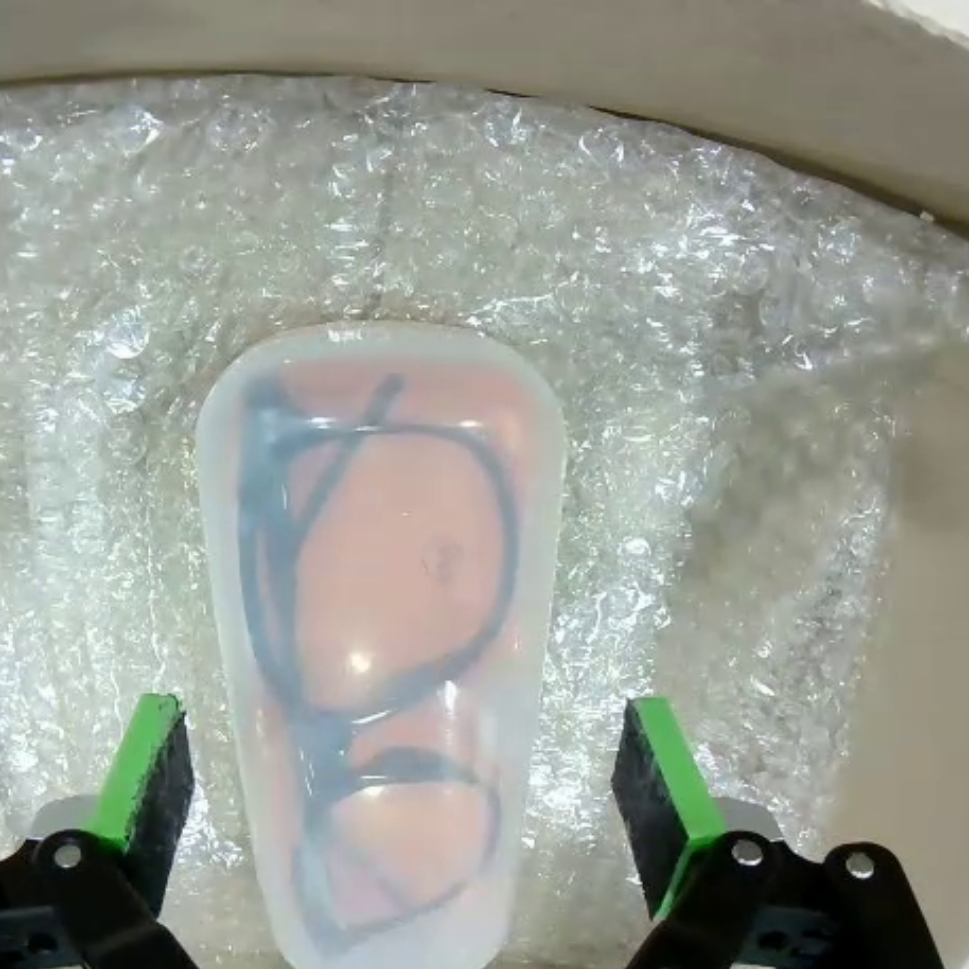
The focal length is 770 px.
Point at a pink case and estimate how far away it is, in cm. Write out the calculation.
Position in the image: (380, 639)
Edge pixels: (221, 655), (543, 655)
Apparent size = 543 - 221 = 322 px
True size: about 6.4 cm
Depth = focal length * true size / apparent size = 770 * 6.4 / 322 = 15.3 cm
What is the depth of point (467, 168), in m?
0.121
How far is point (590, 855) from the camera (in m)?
0.192
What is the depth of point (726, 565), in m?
0.164
